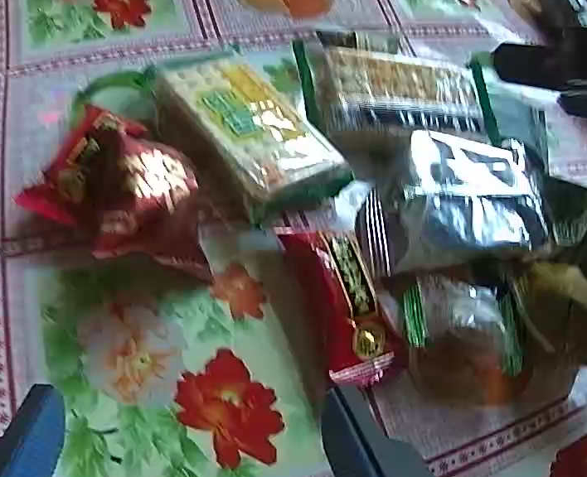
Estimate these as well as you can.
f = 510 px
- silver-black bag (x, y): 471,197
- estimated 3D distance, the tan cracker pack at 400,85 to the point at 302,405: 6.2 in
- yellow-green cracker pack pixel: 251,131
